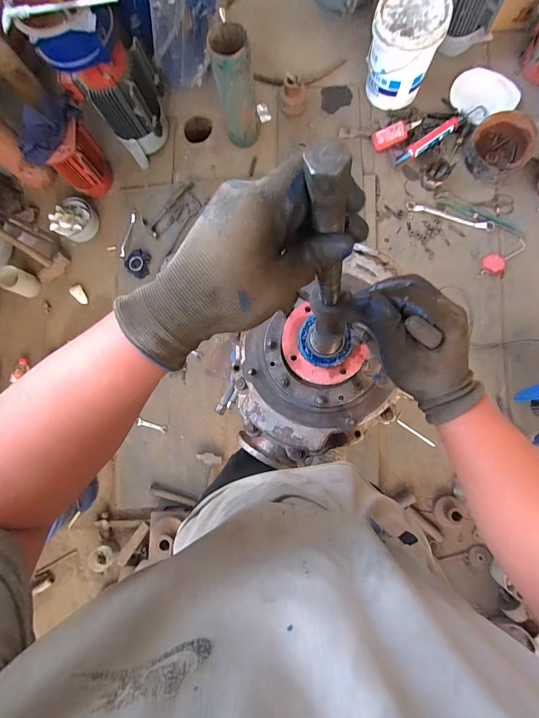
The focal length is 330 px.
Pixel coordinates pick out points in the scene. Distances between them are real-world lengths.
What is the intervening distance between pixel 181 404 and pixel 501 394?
1.32 meters

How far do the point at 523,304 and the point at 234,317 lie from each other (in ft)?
5.19

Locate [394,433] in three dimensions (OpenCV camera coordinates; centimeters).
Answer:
(50.5, 30.2, 135.0)

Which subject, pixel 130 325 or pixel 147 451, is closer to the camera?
pixel 130 325

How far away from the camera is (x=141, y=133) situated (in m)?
1.52

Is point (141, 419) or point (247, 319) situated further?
point (141, 419)

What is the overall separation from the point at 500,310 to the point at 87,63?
1.89 metres

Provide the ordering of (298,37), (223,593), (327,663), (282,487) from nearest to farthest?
(327,663)
(223,593)
(282,487)
(298,37)

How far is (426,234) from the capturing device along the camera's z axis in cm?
145.7

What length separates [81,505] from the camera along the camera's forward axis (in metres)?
1.35

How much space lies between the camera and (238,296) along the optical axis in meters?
0.21

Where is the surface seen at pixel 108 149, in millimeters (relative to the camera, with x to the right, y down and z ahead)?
(-791, -1027, 1639)

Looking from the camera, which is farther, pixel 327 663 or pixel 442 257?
pixel 442 257

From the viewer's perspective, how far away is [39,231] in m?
1.60

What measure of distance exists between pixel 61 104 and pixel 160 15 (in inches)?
21.14

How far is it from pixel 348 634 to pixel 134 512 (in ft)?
4.81

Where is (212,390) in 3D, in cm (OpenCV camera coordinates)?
(-24.8, 13.5, 145.3)

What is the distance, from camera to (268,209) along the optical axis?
0.654 ft

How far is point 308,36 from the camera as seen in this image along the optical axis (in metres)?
1.55

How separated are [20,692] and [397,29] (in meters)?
1.88

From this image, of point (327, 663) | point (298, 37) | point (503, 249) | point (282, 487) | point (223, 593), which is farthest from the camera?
point (298, 37)

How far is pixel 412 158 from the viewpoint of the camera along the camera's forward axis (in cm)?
148.5

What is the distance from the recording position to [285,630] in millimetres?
239
